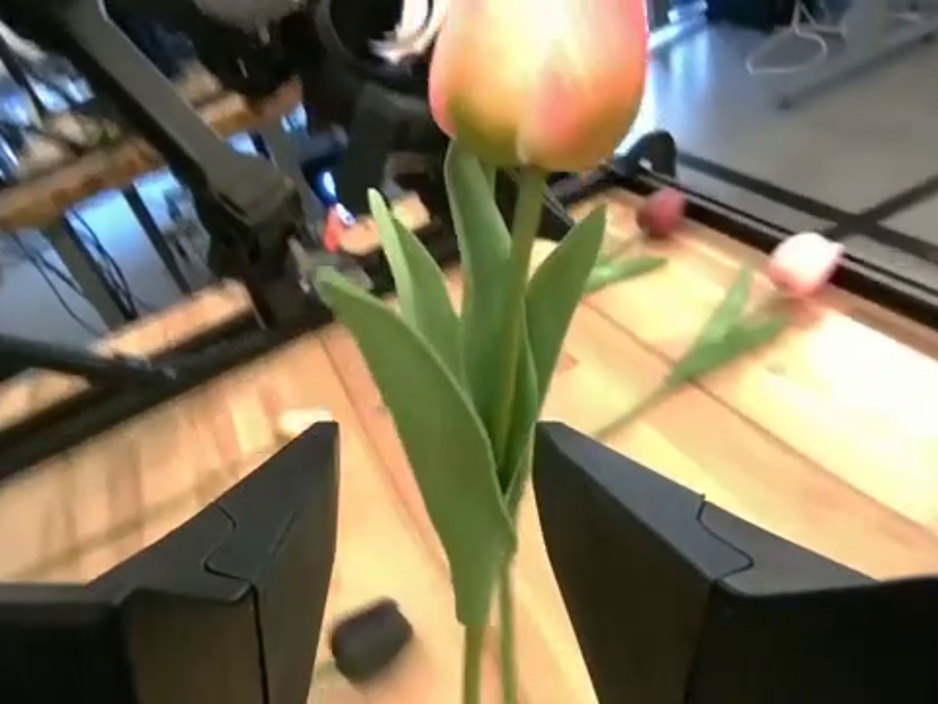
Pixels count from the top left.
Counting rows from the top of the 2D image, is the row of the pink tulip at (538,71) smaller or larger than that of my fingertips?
smaller
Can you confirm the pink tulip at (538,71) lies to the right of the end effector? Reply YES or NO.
YES
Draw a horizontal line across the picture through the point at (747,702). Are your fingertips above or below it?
above
